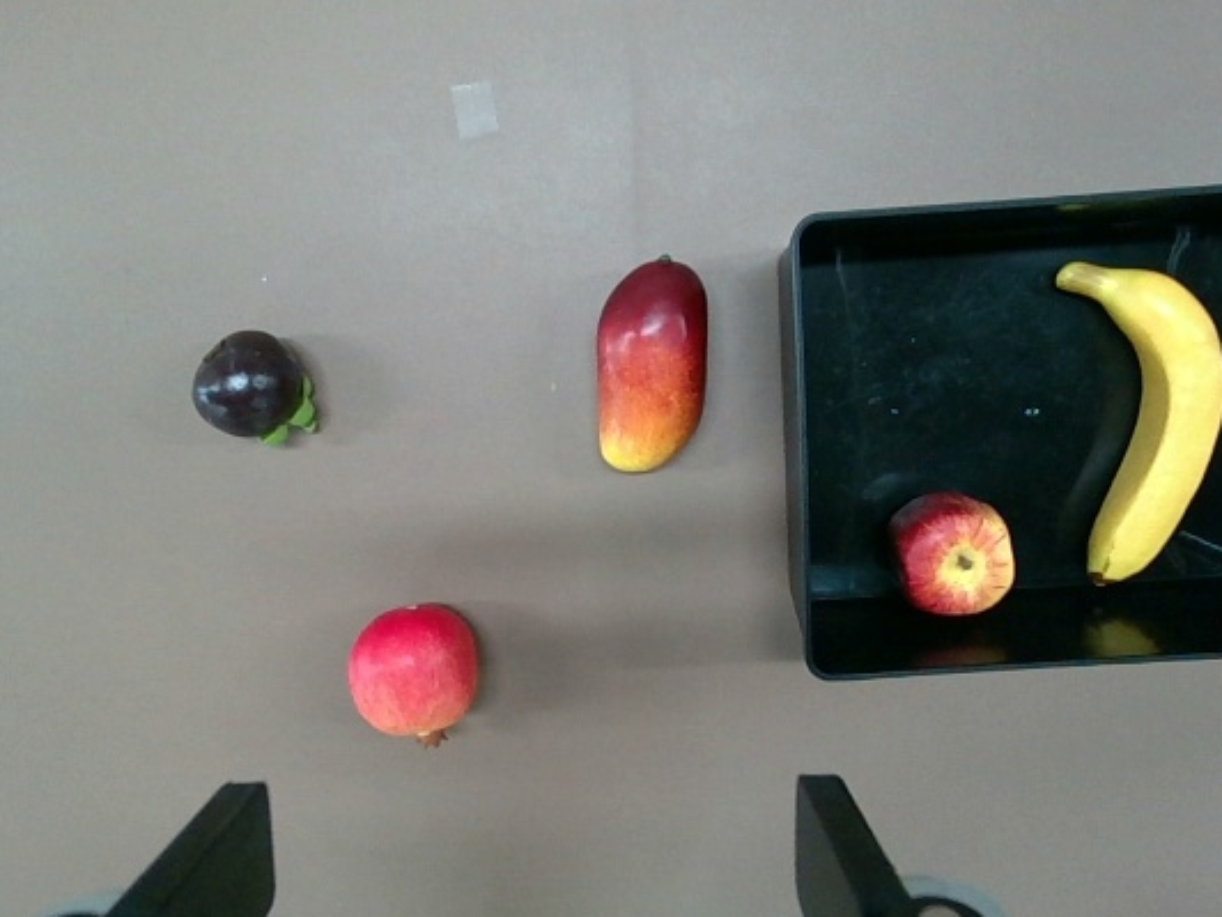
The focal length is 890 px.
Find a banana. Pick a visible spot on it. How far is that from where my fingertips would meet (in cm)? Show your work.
Where the fingertips would meet: pixel (539, 799), depth ≈ 16.4 cm
Banana: pixel (1156, 313), depth ≈ 49.5 cm
Forward = object depth − fingertip depth = 49.5 − 16.4 = 33.1 cm
Right of the fingertips ≈ 32.5 cm
Down from the fingertips ≈ -14.6 cm
Total distance = √(forward² + right² + down²) = √(33.1² + 32.5² + (-14.6)²) = 48.6 cm
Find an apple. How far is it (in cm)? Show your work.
Pixel: (952, 543)
Edges: (939, 493), (968, 611)
Apparent size = √((968 − 939)² + (611 − 493)²) = 122 px
True size ≈ 6.9 cm
Depth = focal length × true size / apparent size = 890 × 6.9 / 122 = 50.3 cm
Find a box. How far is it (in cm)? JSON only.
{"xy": [942, 366], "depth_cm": 53.6}
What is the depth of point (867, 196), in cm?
52.1
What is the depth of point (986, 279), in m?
0.526
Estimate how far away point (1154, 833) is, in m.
0.587
